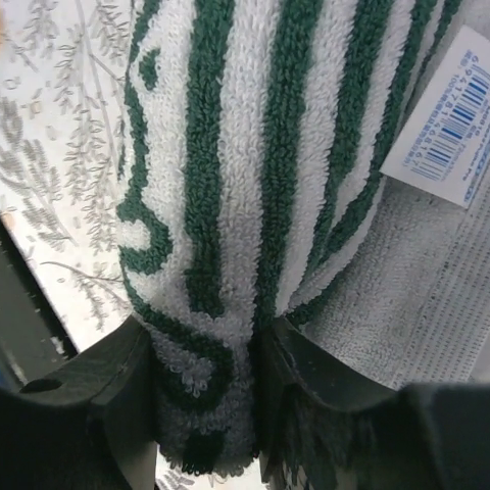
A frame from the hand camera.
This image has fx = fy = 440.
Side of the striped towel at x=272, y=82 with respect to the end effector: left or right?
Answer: right
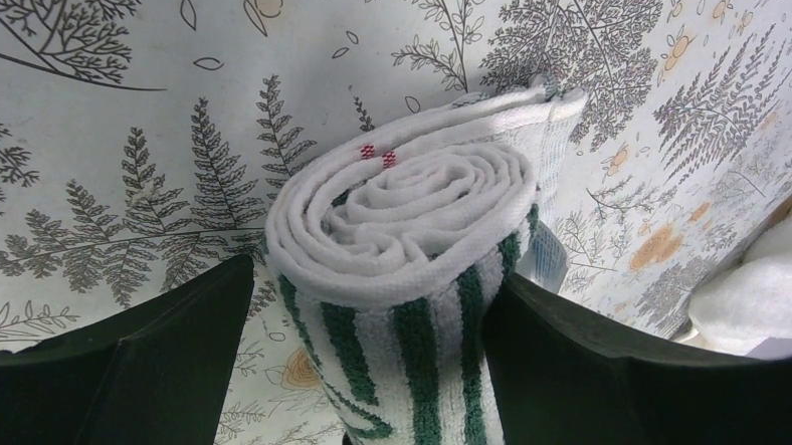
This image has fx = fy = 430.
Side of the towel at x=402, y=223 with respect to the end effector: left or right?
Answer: right
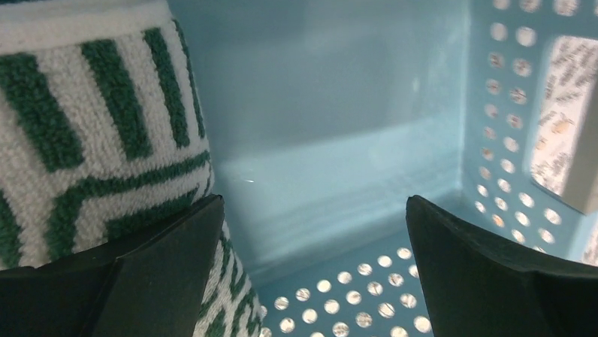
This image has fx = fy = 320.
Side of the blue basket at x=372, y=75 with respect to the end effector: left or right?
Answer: right
